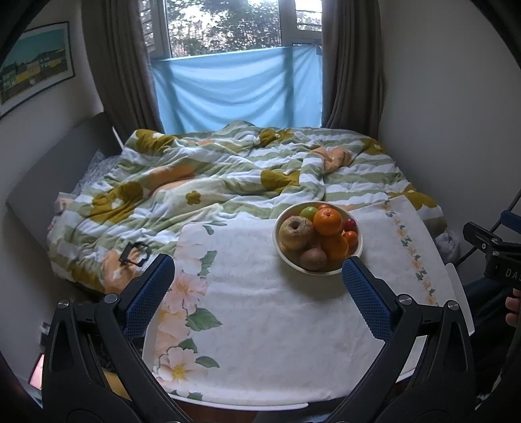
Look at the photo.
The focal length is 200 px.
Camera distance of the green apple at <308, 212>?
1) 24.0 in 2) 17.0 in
2
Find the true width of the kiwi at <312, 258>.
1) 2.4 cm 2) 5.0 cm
2
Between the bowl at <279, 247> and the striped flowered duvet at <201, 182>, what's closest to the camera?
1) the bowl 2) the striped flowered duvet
1
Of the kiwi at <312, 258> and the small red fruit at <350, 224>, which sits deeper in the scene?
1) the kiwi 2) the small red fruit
2
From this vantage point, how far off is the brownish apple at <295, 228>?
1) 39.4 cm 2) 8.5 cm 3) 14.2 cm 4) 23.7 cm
1
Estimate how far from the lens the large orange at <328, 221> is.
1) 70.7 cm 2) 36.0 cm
2
